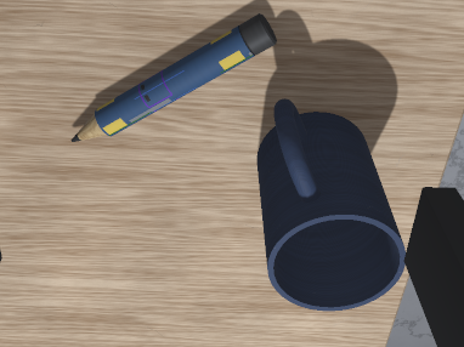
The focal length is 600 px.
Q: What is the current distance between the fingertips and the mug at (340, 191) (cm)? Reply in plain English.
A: Looks like 16.0 cm.
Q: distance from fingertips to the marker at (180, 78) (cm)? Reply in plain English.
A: The gap is 18.2 cm.
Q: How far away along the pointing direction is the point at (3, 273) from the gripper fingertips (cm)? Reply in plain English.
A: Approximately 19.9 cm.
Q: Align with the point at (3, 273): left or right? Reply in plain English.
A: Left, that's it.
